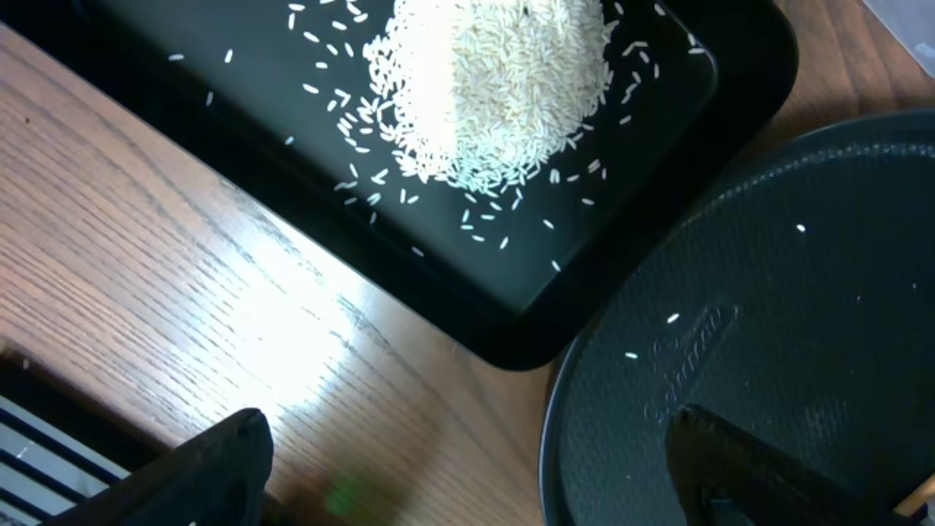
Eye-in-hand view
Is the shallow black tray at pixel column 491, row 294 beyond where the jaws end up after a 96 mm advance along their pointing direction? yep
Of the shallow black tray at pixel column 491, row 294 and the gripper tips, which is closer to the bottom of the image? the gripper tips
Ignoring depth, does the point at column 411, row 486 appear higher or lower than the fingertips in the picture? lower
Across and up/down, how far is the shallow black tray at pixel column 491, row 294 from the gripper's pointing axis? 0.4 in right; 2.0 in down
